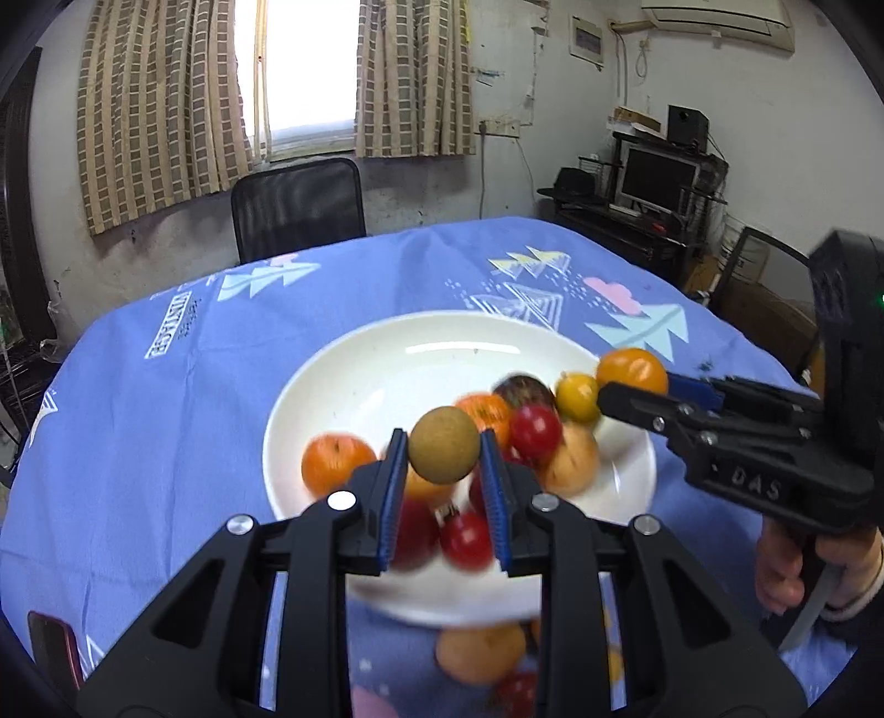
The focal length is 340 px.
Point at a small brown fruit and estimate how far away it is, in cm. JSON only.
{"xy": [443, 445], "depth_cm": 10.9}
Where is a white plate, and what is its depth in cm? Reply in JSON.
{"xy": [387, 381], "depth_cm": 27.5}
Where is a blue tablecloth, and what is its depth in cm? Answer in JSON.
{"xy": [166, 398], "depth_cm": 24.9}
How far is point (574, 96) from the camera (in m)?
1.264
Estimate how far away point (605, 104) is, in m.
1.327
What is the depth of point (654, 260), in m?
1.057
